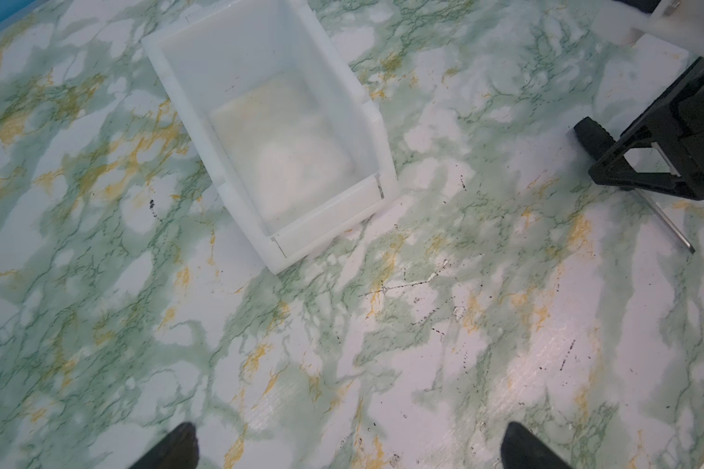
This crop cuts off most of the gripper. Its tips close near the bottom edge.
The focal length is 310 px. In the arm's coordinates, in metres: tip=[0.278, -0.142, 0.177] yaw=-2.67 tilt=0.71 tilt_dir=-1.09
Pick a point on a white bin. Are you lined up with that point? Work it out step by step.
White bin: pixel (279, 115)
Spot straight below the gripper: (340, 381)
Offset right in the picture ≈ -0.060 m
Offset up in the picture ≈ 0.232 m
Picture right, in the arm's axes = (cos(yaw), sin(yaw)) = (cos(-2.67), sin(-2.67)) = (-0.891, -0.454)
Picture up, in the arm's axes = (-sin(yaw), cos(yaw)) = (0.454, -0.891)
Move = offset right × picture right + offset up × picture up = -0.060 × (-0.891, -0.454) + 0.232 × (0.454, -0.891) = (0.159, -0.179) m
Goal = tip + move = (0.278, -0.142) + (0.159, -0.179) = (0.437, -0.321) m
Length of the move = √(0.159² + (-0.179)²) = 0.239 m
Lined up (within 0.02 m)? 0.239 ≥ 0.02, so no
